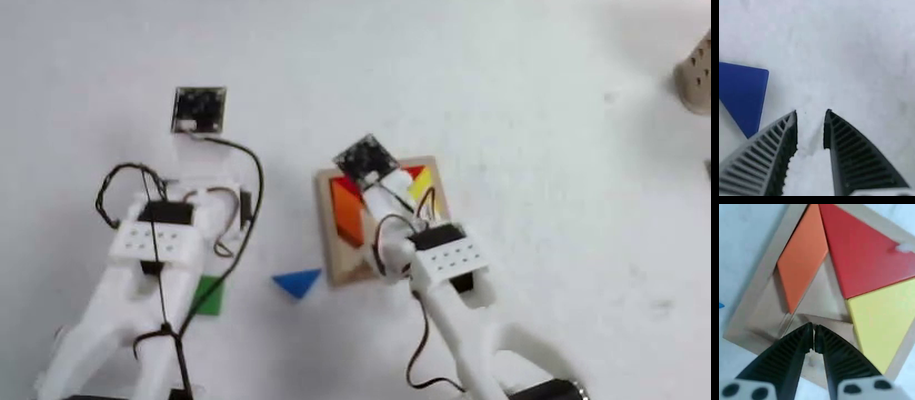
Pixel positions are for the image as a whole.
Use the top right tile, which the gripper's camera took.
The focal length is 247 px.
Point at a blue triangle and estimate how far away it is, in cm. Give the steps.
Position in the image: (738, 87)
Endpoints: (719, 99), (762, 69)
Span in pixels = sqrt((762 - 719)**2 + (99 - 69)**2) = 52 px
Real span ~ 3.0 cm
Distance = focal length * real span / span in pixels = 247 * 3.0 / 52 = 14.2 cm
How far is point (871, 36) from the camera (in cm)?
16.0
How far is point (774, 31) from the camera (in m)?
0.158
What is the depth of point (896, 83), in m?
0.159
